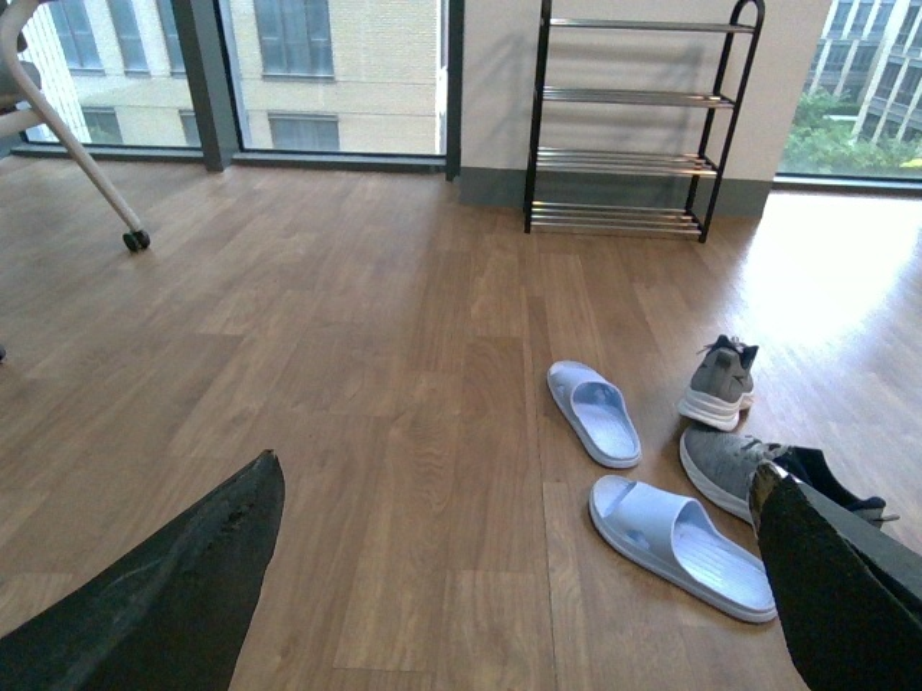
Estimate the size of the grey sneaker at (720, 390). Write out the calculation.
Actual span ~ 14.3 cm
Opposite edges: (705, 423), (744, 344)
Span in the image = sqrt((744 - 705)**2 + (423 - 344)**2) = 88 px
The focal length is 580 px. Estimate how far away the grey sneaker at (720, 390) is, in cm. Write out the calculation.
Depth = focal length * actual span / span in the image = 580 * 14.3 / 88 = 94.2 cm
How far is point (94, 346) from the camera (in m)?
1.089
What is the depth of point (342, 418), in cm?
90.4
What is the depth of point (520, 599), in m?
0.644
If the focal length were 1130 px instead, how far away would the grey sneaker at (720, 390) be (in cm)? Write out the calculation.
Depth = focal length * actual span / span in the image = 1130 * 14.3 / 88 = 183.6 cm
